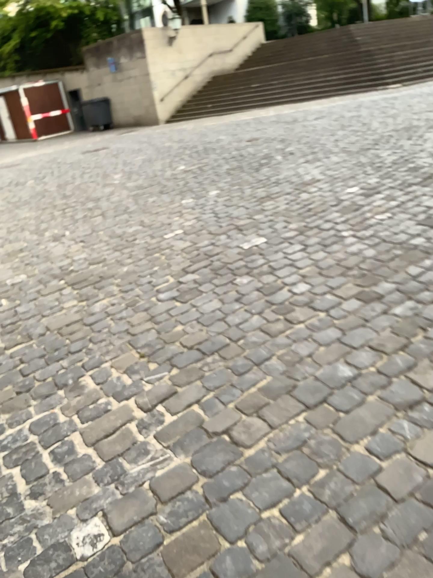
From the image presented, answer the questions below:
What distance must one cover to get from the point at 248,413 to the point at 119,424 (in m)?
0.58

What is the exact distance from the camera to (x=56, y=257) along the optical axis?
178 inches

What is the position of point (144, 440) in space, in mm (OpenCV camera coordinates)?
(-308, 645, 2051)

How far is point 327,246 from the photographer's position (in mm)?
3561

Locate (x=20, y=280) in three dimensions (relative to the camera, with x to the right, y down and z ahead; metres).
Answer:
(-1.64, -0.06, 4.05)

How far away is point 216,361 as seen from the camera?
2475 mm

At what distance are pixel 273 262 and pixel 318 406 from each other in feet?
5.22

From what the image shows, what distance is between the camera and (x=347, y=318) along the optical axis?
2.61 m

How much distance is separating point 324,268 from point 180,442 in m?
1.67

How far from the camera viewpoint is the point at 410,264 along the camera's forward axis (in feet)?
9.91

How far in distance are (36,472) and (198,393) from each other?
761 millimetres

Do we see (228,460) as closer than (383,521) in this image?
No

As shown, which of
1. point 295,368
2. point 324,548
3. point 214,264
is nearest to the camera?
point 324,548

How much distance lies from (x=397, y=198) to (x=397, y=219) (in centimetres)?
51

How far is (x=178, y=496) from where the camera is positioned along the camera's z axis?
1741 mm

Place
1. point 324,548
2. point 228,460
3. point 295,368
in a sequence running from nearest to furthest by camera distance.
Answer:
point 324,548, point 228,460, point 295,368

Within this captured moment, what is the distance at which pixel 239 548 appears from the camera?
1.52m

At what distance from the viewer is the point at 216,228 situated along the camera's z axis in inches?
175

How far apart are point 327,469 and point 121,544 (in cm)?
75

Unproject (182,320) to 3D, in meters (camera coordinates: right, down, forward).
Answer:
(-0.21, 0.20, 2.93)

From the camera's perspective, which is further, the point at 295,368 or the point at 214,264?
the point at 214,264

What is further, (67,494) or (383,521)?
(67,494)

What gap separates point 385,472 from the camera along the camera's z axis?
167cm
